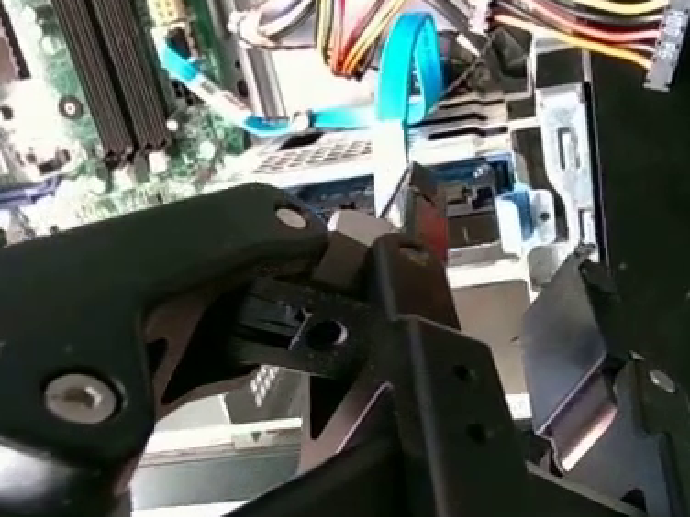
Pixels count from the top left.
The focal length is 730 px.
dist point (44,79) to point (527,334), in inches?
It's about 12.2 in.
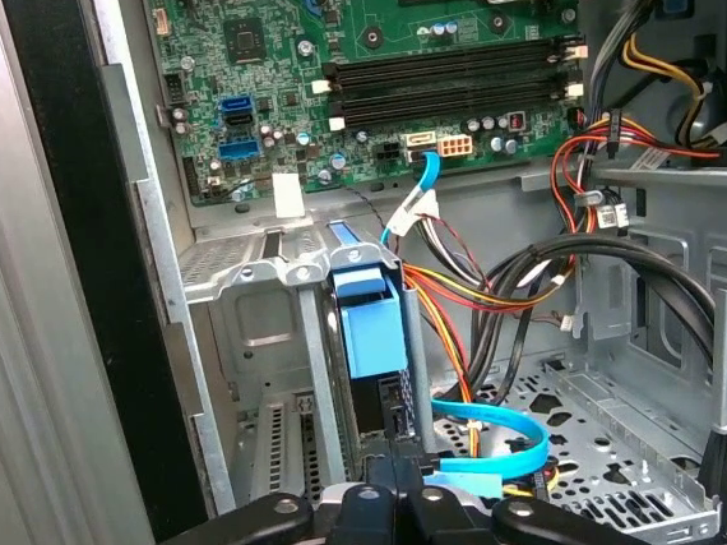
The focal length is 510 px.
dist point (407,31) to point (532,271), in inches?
It's about 6.3 in.
